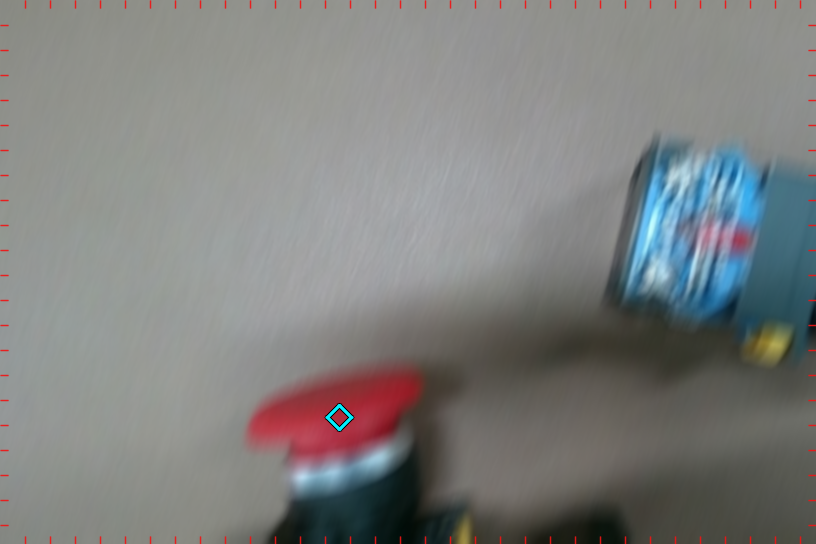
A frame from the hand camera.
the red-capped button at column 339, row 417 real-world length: 1.5 inches
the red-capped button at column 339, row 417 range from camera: 5.0 inches
